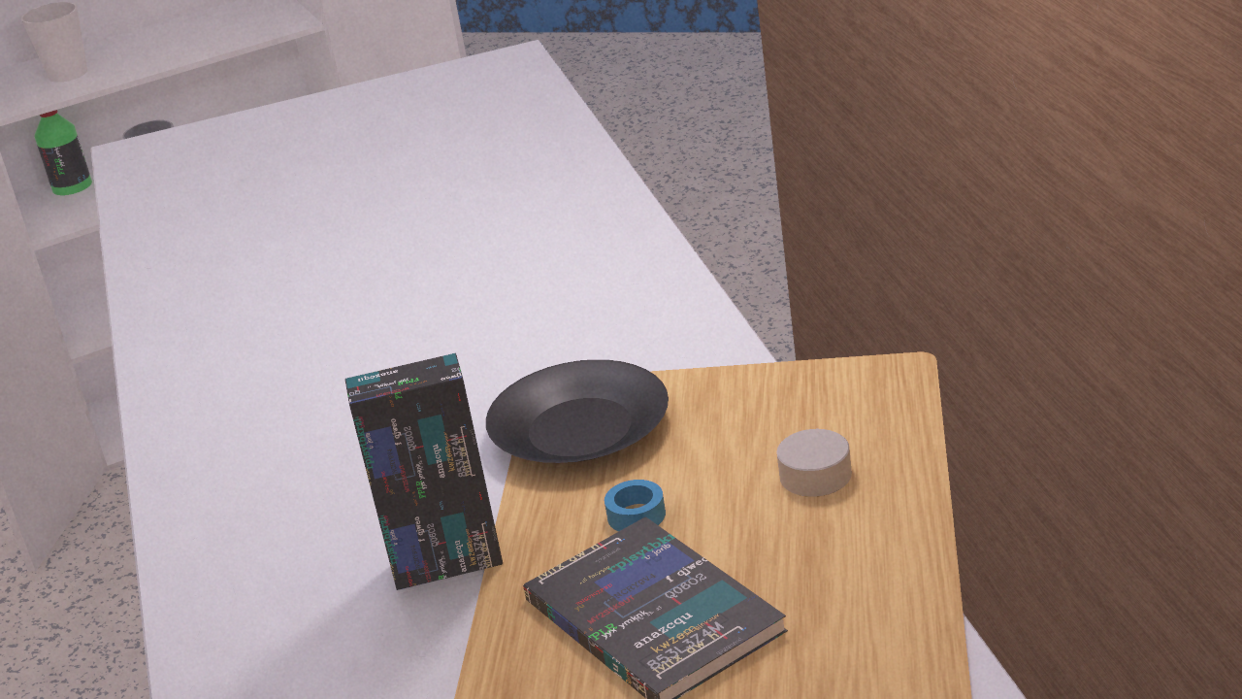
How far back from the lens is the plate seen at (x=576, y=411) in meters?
1.67
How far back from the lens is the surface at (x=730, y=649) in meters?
1.36
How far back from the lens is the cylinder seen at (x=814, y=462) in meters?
1.52
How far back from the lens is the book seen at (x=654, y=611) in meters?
1.40
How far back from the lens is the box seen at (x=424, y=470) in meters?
1.44
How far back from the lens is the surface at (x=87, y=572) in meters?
3.03
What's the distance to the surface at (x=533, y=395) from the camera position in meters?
1.69
